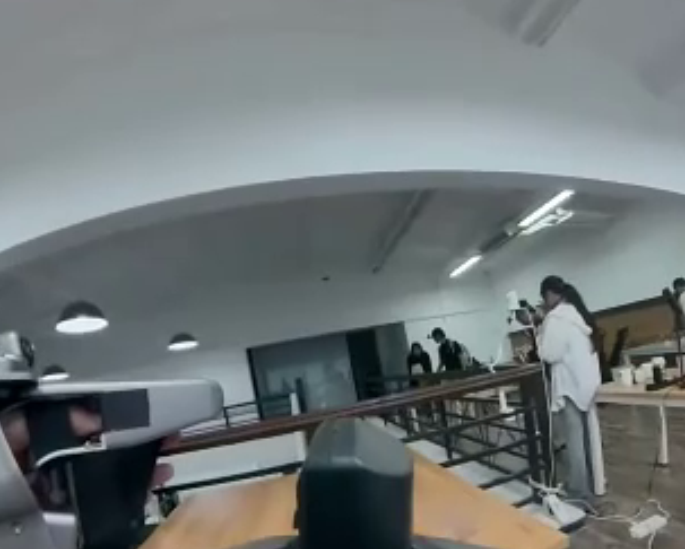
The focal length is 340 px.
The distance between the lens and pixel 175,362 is 674.5 cm.
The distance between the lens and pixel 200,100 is 199.8 cm.
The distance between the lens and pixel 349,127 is 204.0 cm.
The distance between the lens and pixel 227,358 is 694.9 cm.
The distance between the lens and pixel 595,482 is 169.8 cm.
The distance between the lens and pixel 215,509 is 101.9 cm.
